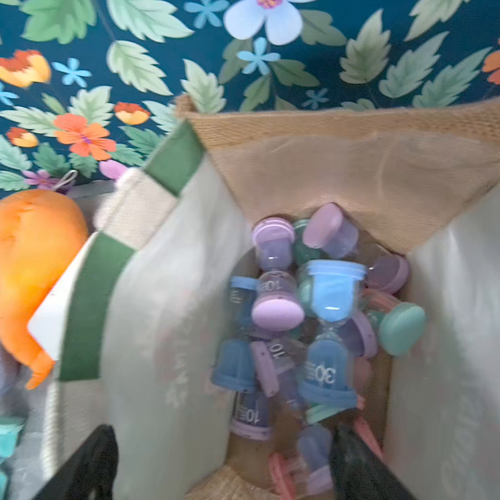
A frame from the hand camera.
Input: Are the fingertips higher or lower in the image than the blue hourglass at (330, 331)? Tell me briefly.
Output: The fingertips are lower in the image.
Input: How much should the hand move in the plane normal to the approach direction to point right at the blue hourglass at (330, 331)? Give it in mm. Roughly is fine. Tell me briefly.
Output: Move 98 mm to the right and 76 mm down.
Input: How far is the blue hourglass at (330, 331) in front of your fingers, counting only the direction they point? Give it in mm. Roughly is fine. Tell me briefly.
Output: Something like 153 mm.
